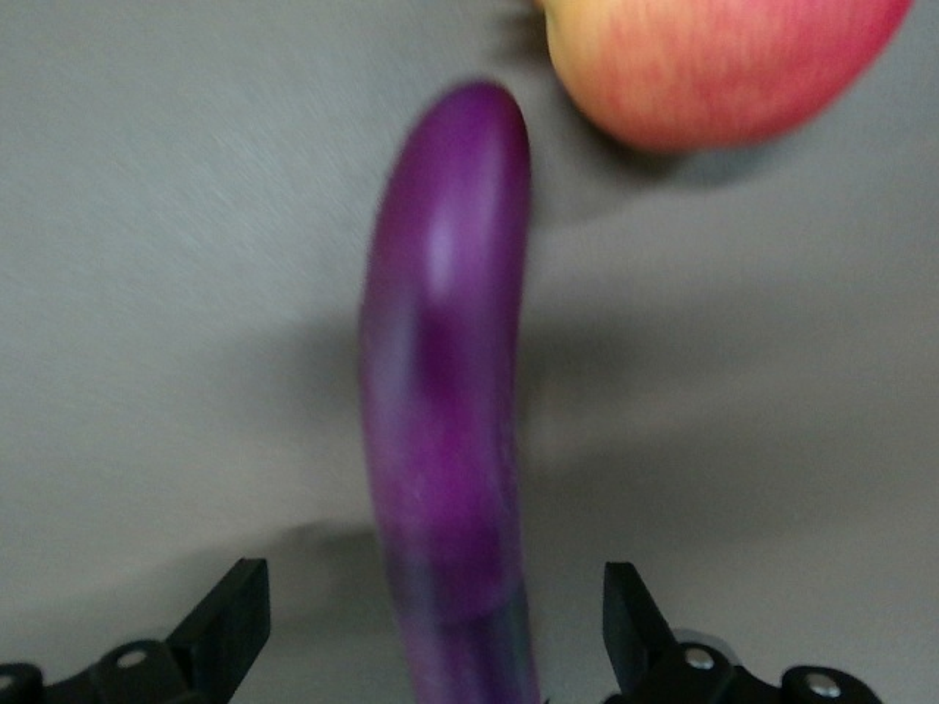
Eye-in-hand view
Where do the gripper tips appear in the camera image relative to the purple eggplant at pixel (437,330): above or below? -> In the camera image, the gripper tips are below the purple eggplant at pixel (437,330).
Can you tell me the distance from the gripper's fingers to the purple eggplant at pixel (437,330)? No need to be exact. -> The purple eggplant at pixel (437,330) is located 8 cm from the end effector's fingertips.
